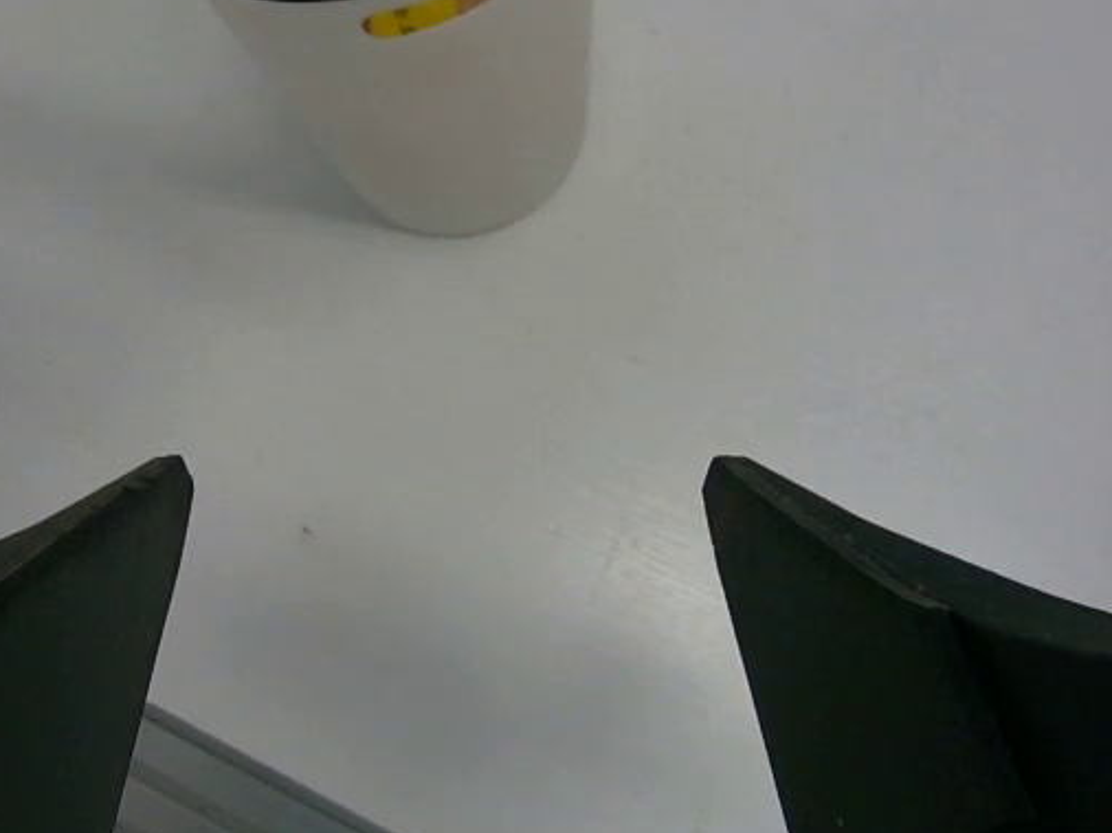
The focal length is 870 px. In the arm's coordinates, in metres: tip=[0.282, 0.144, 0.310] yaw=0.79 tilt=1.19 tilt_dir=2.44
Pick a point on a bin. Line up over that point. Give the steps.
Bin: at (445, 93)
Going straight down, the gripper lands at: (560, 587)
Offset right in the image: about -0.030 m
Offset up in the image: about 0.192 m
Image right, in the arm's axes = (cos(yaw), sin(yaw)) = (cos(0.79), sin(0.79)) = (0.704, 0.710)
Image up, in the arm's axes = (-sin(yaw), cos(yaw)) = (-0.710, 0.704)
Move = offset right * image right + offset up * image up = -0.030 * (0.704, 0.710) + 0.192 * (-0.710, 0.704) = (-0.157, 0.114) m
Goal = tip + move = (0.282, 0.144) + (-0.157, 0.114) = (0.125, 0.258) m
Distance to move = sqrt((-0.157)^2 + 0.114^2) = 0.194 m
Already lined up (within 0.02 m)? 0.194 >= 0.02, so no
